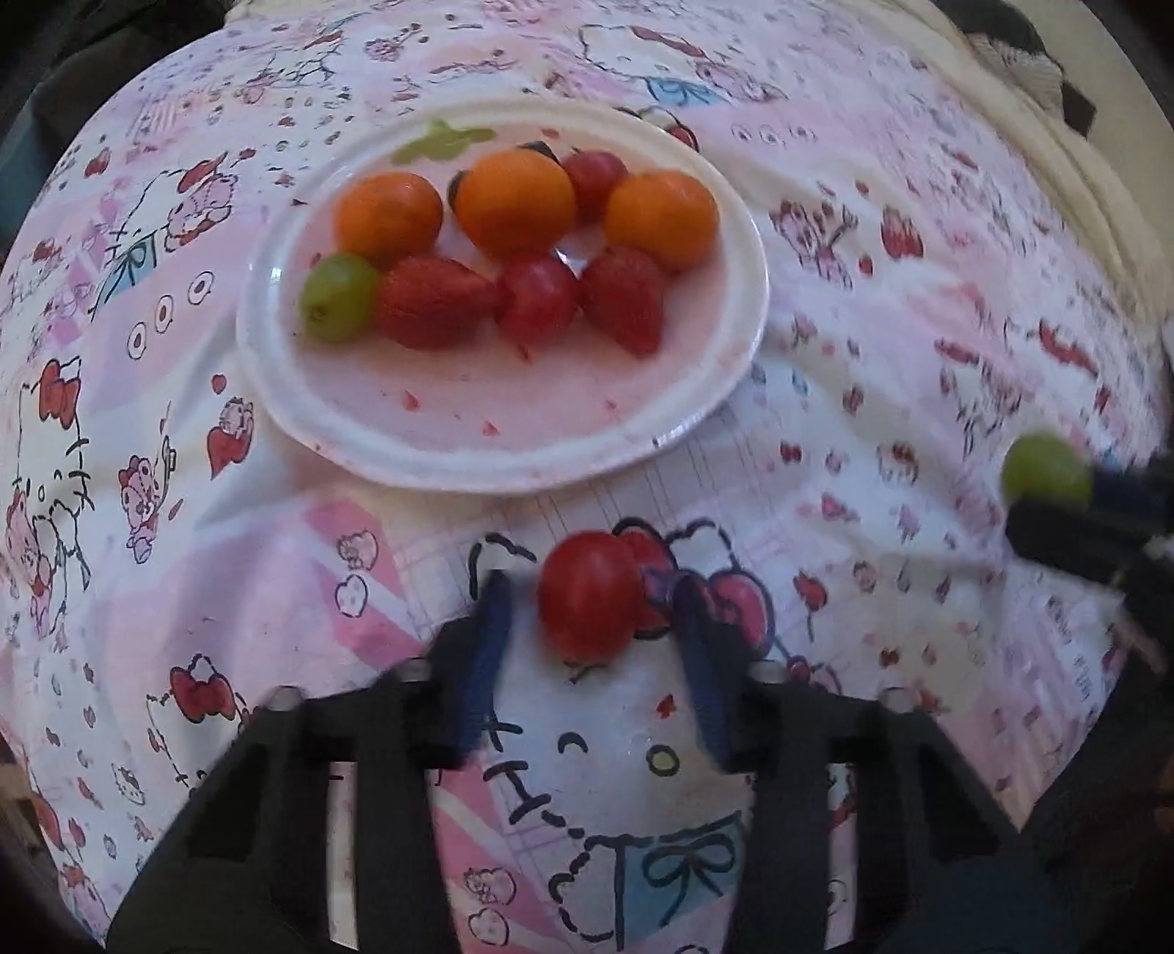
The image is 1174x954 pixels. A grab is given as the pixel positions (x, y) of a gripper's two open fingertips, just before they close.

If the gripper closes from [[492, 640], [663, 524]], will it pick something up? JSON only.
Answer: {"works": true}

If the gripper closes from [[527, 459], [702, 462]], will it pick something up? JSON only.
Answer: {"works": false, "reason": "misses"}

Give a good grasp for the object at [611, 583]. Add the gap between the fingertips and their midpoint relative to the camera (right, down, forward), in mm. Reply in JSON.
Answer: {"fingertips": [[497, 597], [674, 594]], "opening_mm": 49, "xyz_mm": [-1, 35, 121]}

